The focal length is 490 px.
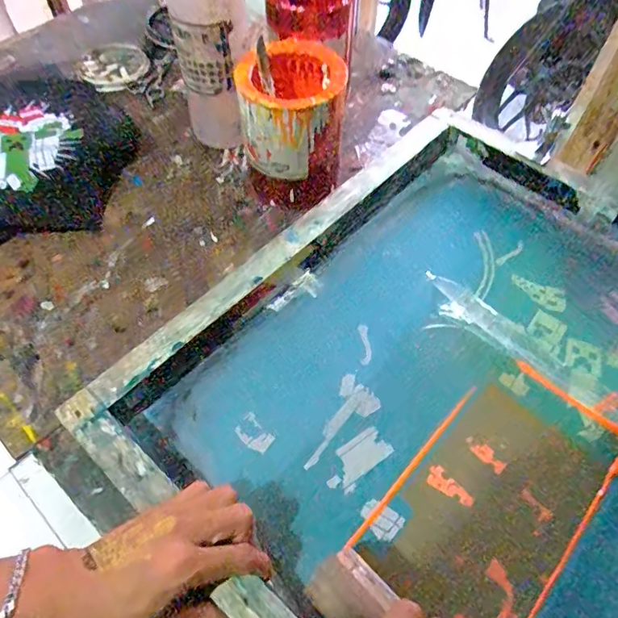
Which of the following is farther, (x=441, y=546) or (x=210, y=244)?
(x=210, y=244)

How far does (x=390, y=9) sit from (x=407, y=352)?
151.3cm

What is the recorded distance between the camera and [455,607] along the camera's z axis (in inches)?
13.89

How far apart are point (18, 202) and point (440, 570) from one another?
55.7 centimetres

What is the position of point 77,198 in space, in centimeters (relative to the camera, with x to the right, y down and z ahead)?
(-26.9, -12.9, 57.1)

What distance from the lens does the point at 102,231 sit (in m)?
0.553

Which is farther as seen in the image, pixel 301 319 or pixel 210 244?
pixel 210 244

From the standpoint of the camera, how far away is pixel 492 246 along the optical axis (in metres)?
0.539

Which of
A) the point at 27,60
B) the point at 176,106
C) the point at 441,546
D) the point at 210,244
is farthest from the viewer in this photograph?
the point at 27,60

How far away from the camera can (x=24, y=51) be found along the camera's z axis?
0.733 m

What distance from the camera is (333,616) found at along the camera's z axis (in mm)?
274

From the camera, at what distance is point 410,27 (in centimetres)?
166.2

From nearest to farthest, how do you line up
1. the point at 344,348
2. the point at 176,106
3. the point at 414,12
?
the point at 344,348, the point at 176,106, the point at 414,12

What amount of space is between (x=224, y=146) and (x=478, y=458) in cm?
46.0

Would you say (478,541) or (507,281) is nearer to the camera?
(478,541)

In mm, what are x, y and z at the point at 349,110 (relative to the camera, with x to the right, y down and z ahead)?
(55, -267, 661)

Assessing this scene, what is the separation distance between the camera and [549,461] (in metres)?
0.414

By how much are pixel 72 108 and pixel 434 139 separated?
44.4 cm

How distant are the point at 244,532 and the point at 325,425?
12.5cm

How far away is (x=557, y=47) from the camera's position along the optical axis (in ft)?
4.445

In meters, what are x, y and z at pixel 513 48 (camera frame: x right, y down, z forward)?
(0.599, -0.765, 1.440)

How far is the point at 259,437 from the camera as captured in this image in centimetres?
42.6

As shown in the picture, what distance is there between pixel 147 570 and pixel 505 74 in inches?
63.56
